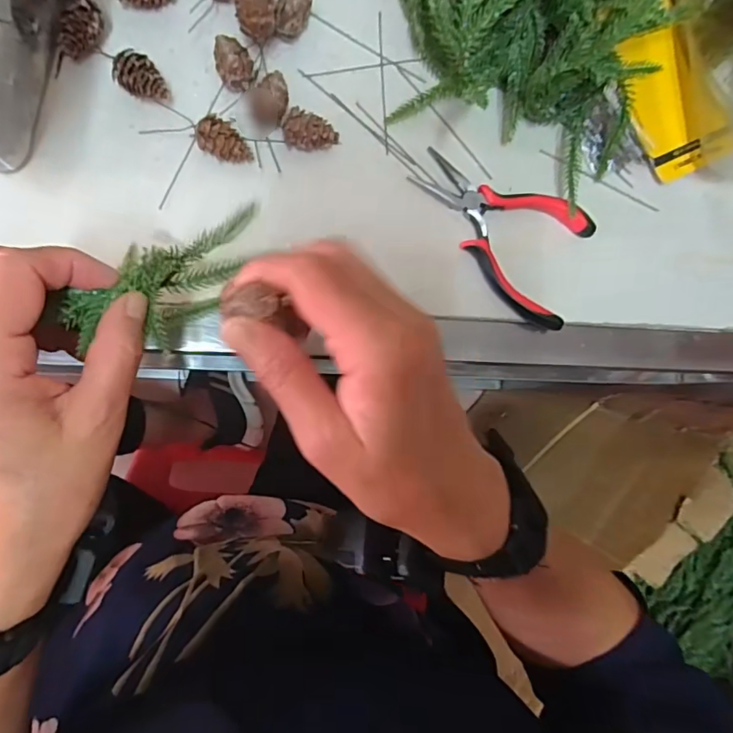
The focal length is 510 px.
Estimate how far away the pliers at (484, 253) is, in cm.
34.7
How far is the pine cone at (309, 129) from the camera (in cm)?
33.0
